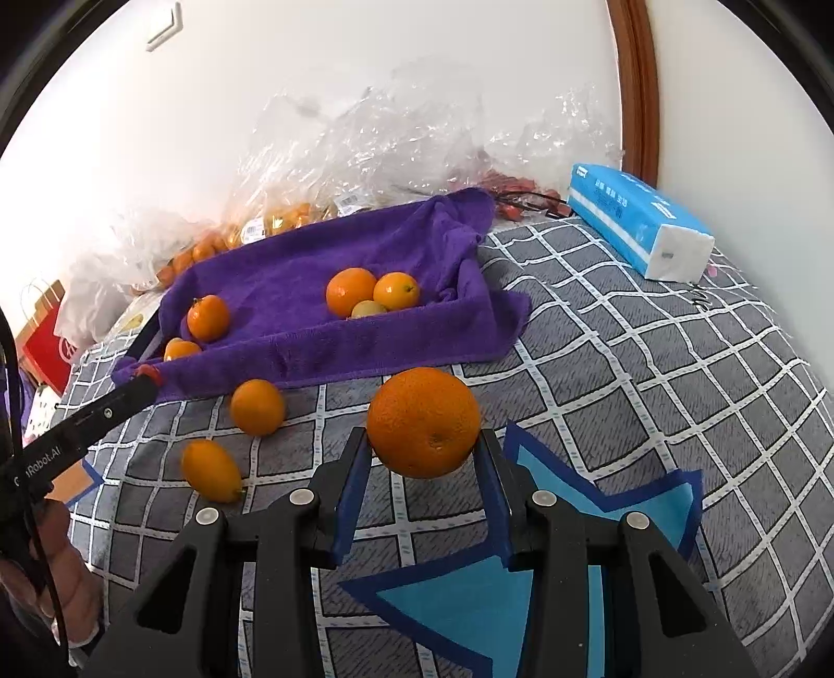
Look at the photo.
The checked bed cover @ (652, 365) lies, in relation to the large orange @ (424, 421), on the right side of it in the image.
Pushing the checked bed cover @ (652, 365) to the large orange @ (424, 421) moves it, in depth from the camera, closer
